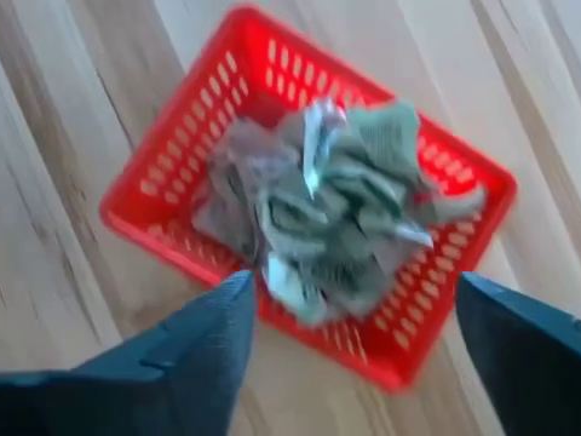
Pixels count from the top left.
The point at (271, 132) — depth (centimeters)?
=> About 20.7 centimeters
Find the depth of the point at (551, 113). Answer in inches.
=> About 9.2 inches
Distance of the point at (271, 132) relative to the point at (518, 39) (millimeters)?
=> About 170 millimeters
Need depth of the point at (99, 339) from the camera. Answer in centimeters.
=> About 21.9 centimeters
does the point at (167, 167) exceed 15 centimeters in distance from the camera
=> Yes
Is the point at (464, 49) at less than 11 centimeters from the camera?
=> No
